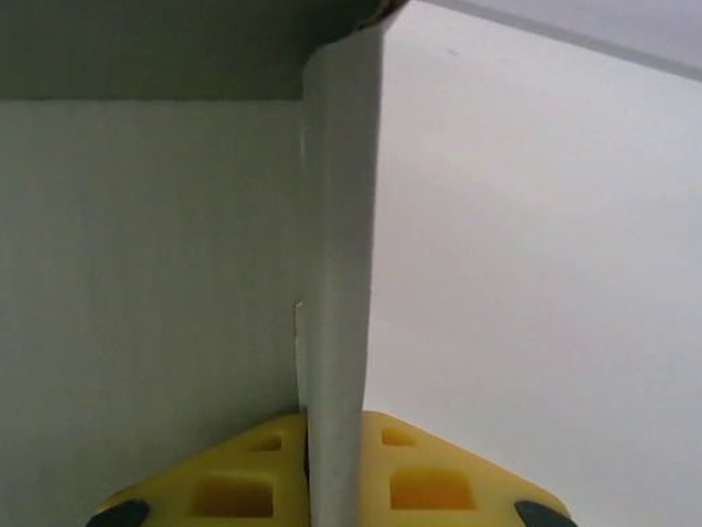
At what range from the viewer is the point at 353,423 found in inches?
2.30

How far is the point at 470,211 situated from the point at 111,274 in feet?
0.957

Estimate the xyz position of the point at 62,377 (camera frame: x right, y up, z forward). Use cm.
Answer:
(-5.0, -2.0, 8.8)

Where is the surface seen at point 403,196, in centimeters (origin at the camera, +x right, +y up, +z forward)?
(3.6, 4.6, 35.8)

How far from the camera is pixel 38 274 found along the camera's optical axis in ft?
0.276

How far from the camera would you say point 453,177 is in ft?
1.195

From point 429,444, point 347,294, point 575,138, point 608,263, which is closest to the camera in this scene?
point 347,294

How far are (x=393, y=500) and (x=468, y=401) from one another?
0.746 feet

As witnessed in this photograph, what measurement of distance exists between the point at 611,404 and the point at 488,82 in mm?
252

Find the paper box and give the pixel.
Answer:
[95, 301]

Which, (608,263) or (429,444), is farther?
(608,263)

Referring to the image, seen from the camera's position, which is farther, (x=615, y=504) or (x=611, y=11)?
(x=611, y=11)

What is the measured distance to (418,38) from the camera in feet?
1.446

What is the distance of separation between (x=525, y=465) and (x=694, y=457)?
0.275 ft

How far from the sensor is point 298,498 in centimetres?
6.6

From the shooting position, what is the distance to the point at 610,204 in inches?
13.74

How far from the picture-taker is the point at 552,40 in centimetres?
43.4

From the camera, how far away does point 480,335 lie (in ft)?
1.007
